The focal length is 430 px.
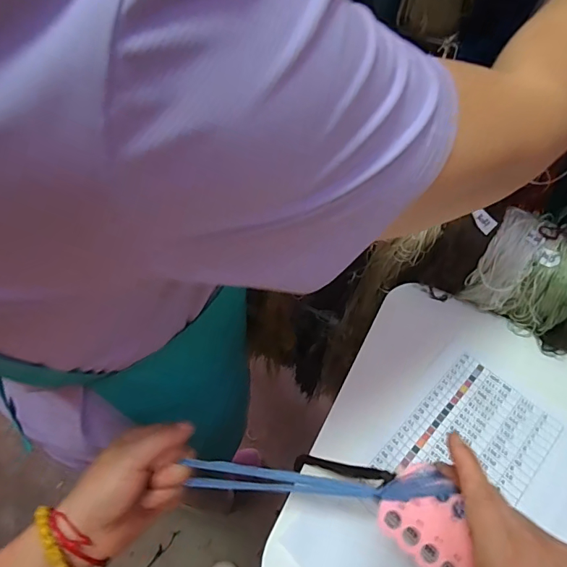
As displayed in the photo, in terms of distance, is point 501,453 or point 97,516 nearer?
point 97,516

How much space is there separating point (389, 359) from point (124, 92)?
42.4 centimetres

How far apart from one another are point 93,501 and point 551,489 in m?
0.40

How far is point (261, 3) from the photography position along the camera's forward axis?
0.12m

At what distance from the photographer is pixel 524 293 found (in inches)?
18.65

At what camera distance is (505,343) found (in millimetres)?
496

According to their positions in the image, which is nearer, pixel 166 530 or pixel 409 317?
pixel 409 317

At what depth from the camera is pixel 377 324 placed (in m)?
0.50

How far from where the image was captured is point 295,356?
798 millimetres

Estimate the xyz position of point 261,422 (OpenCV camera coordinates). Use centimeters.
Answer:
(-6.5, 41.2, 128.1)

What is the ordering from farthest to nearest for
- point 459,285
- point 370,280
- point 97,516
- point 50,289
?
point 370,280 → point 459,285 → point 97,516 → point 50,289

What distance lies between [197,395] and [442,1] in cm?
56.3

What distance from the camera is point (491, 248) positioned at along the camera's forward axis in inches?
18.43

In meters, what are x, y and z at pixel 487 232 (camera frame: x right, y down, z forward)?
(0.220, -0.055, 0.468)

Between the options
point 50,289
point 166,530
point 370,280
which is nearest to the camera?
point 50,289

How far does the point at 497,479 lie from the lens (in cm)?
41.5

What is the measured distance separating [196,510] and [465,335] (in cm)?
97.7

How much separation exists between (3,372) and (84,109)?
22.2cm

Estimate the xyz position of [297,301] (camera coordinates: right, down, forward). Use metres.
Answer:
(0.022, 0.029, 0.671)

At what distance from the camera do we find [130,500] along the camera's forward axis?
0.32 meters

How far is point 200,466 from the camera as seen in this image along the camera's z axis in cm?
34.3

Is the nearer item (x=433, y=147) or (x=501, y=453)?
(x=433, y=147)

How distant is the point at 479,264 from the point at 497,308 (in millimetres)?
61
